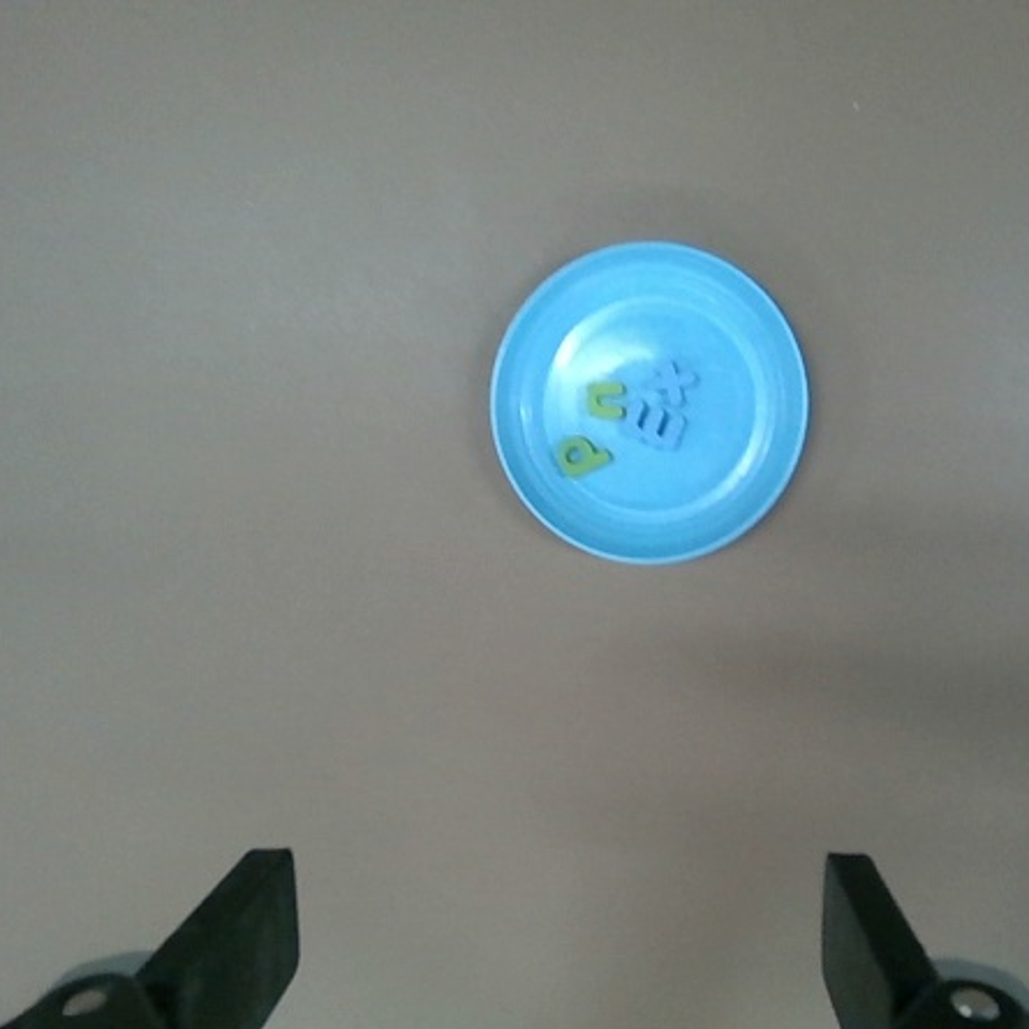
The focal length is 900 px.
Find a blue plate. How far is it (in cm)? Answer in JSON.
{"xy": [650, 387], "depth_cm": 57.9}
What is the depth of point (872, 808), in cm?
63.4
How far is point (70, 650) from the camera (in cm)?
63.3
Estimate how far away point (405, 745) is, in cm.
63.8
